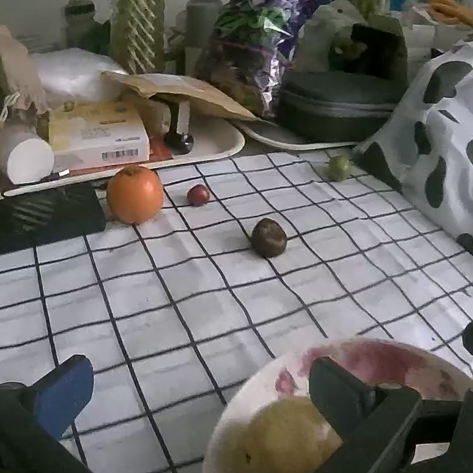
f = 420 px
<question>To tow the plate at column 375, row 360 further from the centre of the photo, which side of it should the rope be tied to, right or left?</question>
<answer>right</answer>
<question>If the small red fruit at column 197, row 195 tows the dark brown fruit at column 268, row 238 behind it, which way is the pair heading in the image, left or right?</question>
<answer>left</answer>
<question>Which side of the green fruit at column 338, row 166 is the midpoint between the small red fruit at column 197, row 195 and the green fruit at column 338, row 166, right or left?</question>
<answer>left</answer>
